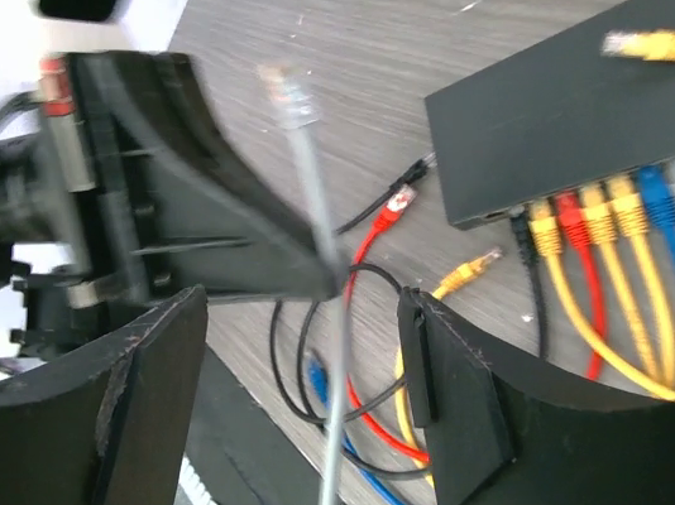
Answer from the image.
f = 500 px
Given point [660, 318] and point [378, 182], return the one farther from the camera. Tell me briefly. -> Comparing point [660, 318] with point [378, 182], the object at greater depth is point [378, 182].
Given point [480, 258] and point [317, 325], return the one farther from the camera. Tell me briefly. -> Comparing point [480, 258] with point [317, 325], the object at greater depth is point [317, 325].
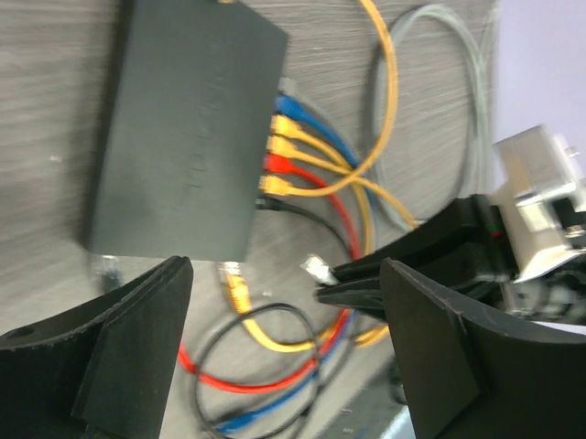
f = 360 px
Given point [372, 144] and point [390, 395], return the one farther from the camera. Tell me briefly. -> Comparing point [372, 144] with point [390, 395], the object at greater depth is point [390, 395].
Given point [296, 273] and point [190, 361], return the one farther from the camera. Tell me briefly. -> Comparing point [296, 273] with point [190, 361], the object at greater depth is point [296, 273].
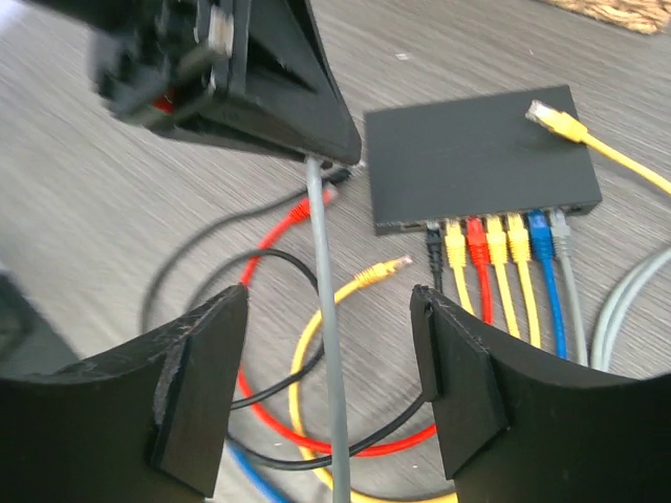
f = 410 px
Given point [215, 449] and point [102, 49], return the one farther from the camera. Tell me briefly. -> Comparing point [215, 449] with point [102, 49], the object at greater depth is point [102, 49].
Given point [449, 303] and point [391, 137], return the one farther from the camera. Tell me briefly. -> Comparing point [449, 303] with point [391, 137], the object at greater depth is point [391, 137].
